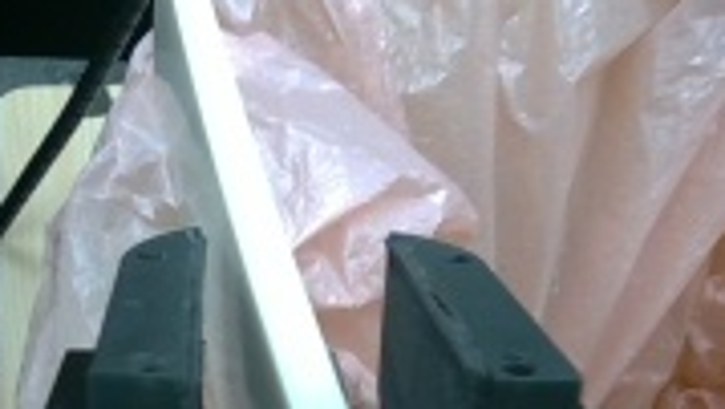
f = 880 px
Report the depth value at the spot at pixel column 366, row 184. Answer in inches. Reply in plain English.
The spot at pixel column 366, row 184 sits 4.6 in from the camera.
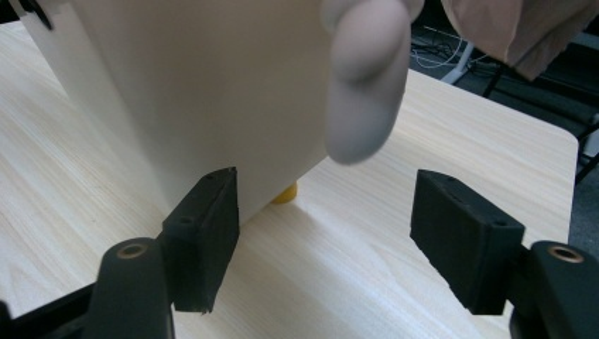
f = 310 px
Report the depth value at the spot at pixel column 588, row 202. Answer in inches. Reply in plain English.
The spot at pixel column 588, row 202 sits 48.4 in from the camera.
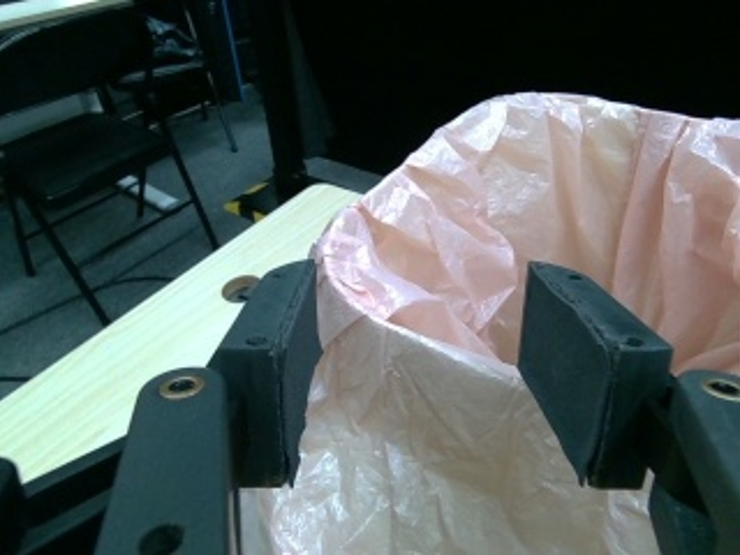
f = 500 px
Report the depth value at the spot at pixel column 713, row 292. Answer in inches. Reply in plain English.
The spot at pixel column 713, row 292 sits 8.3 in from the camera.
